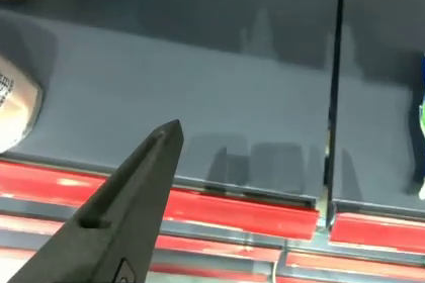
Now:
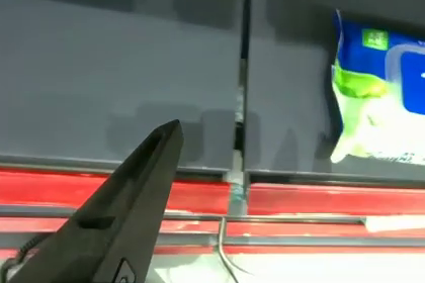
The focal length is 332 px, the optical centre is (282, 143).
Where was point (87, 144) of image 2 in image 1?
[196, 165]
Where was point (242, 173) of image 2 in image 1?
[327, 204]
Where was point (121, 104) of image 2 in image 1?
[226, 132]
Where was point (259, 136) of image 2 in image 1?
[346, 169]
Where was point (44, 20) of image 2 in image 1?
[168, 59]
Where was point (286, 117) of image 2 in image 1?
[372, 152]
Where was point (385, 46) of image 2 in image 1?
out of view
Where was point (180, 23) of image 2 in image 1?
[278, 63]
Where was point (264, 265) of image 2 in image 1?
out of view
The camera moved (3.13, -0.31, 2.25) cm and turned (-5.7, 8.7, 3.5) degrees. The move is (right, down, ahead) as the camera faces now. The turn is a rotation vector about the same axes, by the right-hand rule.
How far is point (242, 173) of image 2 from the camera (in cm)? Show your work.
In image 1: (327, 204)
Lens distortion: small
Without the rotation = (327, 204) rotated by (5.7, -8.7, -3.5) degrees = (279, 169)
Shift in x = 279 - 242 = 37 px
Pixels from centre = 279 - 282 = -3 px
Depth = (focal length * move right - pixels from centre * move ahead) / shift = (332 * 3.13 - (-3) * 2.25) / 37 = (1039.16 - (-6.75)) / 37 = 1045.91 / 37 = 28.3 cm
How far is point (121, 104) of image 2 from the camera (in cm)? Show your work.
In image 1: (226, 132)
Lens distortion: small
Without the rotation = (226, 132) rotated by (5.7, -8.7, -3.5) degrees = (170, 103)
Shift in x = 170 - 121 = 49 px
Pixels from centre = 170 - 282 = -112 px
Depth = (focal length * move right - pixels from centre * move ahead) / shift = (332 * 3.13 - (-112) * 2.25) / 49 = (1039.16 - (-252)) / 49 = 1291.16 / 49 = 26.4 cm
